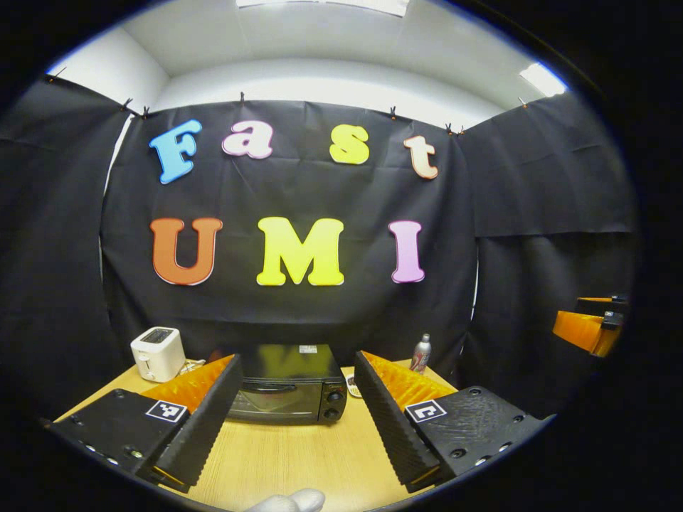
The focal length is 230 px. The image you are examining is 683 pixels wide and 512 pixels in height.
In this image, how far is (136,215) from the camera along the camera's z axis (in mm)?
610

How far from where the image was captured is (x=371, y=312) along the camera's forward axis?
862mm

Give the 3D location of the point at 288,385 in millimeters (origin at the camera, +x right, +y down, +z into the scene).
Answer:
(-92, 283, 363)

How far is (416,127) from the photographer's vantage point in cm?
100.4

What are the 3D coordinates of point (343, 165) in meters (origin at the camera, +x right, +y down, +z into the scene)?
(0.023, -0.443, 0.910)

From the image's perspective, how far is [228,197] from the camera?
0.769 metres

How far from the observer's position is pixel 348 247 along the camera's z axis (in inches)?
34.68

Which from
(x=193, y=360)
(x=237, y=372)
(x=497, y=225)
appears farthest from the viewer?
(x=497, y=225)

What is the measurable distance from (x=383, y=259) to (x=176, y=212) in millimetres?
850

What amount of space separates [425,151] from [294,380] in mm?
1194

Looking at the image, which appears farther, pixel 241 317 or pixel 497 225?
pixel 497 225

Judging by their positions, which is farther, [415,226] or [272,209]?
[415,226]

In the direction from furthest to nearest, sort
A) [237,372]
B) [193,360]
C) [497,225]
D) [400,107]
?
[400,107] > [497,225] > [193,360] > [237,372]

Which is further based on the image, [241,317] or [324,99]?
[324,99]

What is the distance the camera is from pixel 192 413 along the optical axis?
5.5 centimetres

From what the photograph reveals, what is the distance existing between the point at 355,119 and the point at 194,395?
1.215m

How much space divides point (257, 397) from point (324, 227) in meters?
0.694

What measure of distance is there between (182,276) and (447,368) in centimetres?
130.0

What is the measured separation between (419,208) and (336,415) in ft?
3.006

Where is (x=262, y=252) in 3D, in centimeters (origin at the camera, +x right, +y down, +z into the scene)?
(-28.5, -1.7, 79.2)

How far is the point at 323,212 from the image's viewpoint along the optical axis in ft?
2.877

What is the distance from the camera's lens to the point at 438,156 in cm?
101.7

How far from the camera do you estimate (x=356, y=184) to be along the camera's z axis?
91.9 centimetres
